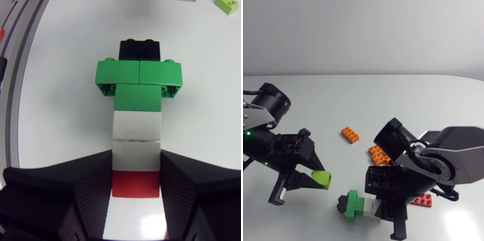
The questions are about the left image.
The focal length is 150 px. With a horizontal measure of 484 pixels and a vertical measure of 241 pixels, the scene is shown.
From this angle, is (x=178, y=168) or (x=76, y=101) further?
(x=76, y=101)

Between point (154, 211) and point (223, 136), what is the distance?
111 millimetres

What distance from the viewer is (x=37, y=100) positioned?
0.17 metres

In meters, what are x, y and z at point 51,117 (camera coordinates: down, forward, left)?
(-0.003, 0.165, 0.081)

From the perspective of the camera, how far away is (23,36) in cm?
16.9

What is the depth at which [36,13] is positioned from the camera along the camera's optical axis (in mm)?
184

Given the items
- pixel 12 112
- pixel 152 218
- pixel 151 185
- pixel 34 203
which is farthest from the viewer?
pixel 12 112

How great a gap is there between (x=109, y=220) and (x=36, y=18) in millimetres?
312

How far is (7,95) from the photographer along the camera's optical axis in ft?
0.49

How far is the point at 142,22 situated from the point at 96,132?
0.15 m

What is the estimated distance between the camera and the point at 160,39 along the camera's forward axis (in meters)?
0.17

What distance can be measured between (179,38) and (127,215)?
0.713 feet

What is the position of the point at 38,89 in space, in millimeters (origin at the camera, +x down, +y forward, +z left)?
(-38, 173, 107)

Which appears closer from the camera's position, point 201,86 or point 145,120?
point 145,120

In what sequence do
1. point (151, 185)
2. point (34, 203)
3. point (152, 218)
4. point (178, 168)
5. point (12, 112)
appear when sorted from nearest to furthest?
point (34, 203) < point (178, 168) < point (151, 185) < point (152, 218) < point (12, 112)

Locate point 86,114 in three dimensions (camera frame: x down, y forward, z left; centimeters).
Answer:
(-0.6, 16.0, 3.6)

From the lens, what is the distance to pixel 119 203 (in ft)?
0.47

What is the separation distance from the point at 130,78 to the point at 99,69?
0.03 meters

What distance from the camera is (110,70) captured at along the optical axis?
0.371 feet

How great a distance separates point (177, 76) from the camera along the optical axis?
10.6 centimetres

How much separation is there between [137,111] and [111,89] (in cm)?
3.9

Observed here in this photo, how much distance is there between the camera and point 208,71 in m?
0.15
